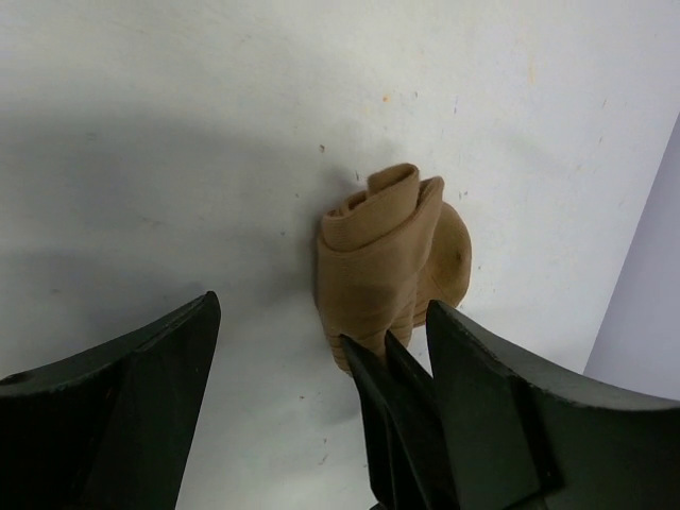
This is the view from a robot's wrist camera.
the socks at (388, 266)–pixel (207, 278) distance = 0.071 metres.
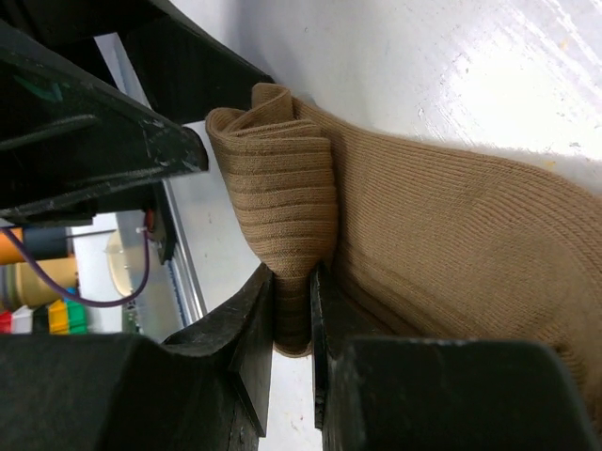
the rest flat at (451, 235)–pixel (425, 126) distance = 0.033 metres.
